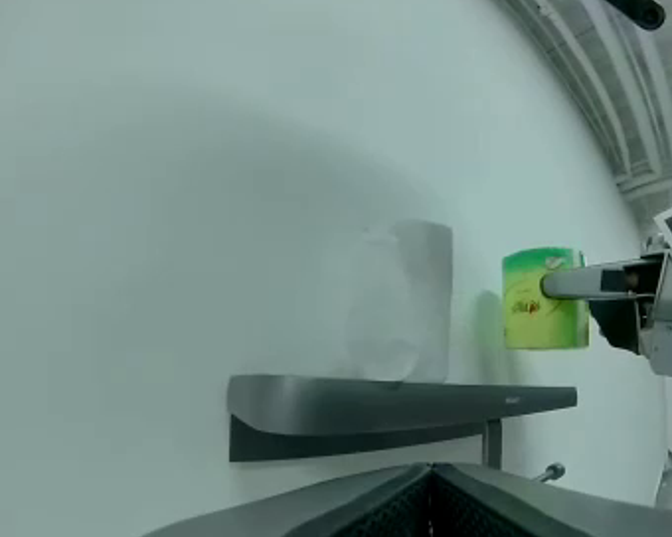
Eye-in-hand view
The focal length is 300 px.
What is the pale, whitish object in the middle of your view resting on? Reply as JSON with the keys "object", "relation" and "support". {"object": "pale whitish object", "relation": "on", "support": "dark grey shelf"}
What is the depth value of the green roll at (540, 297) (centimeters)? 23.7 centimeters.
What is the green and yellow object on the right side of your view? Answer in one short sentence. It looks like a roll in green and yellow packaging.
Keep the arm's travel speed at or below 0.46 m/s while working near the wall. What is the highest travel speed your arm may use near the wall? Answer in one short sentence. The highest travel speed allowed is 0.46 m/s.
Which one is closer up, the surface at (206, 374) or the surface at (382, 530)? The surface at (382, 530).
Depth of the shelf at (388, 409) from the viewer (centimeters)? 11.0 centimeters.
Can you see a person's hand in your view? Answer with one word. No
